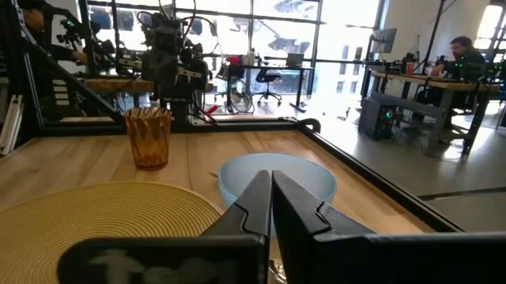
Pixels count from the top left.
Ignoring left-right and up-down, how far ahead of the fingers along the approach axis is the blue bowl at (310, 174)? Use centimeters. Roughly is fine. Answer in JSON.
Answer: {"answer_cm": 28}
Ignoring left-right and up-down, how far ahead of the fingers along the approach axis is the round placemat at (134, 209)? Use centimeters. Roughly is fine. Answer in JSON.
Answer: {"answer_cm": 23}
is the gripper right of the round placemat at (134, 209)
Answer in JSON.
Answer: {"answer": true}
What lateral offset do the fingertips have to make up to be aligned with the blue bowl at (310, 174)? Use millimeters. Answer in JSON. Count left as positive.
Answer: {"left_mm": -86}
